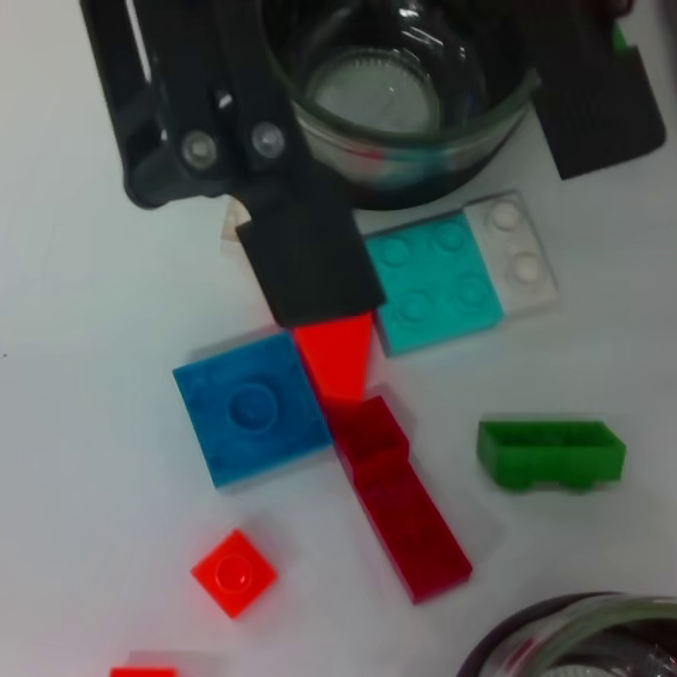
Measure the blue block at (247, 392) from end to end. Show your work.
Physical size ≈ 3.1 cm
Endpoints: (232, 351), (274, 466)
Size in the image = √((274 - 232)² + (466 - 351)²) = 122 px
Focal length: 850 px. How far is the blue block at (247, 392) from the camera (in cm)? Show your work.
Depth = focal length × physical size / size in the image = 850 × 3.1 / 122 = 21.6 cm
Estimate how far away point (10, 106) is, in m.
0.24
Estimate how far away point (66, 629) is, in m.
0.21
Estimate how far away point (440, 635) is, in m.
0.21
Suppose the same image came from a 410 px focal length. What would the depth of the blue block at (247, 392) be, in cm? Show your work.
Depth = focal length × physical size / size in the image = 410 × 3.1 / 122 = 10.4 cm
